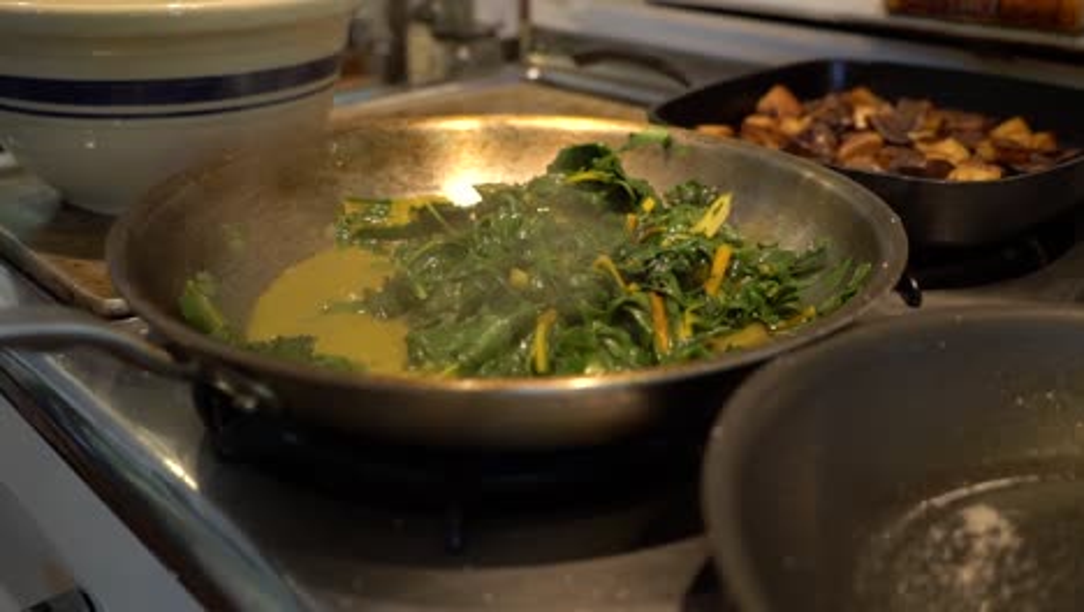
I'd like the distance from the camera to the green leafy vegetable located at (596, 277).
=> 26.1 in
How long is the green leafy vegetable located at (596, 277)?
=> 8.1 in
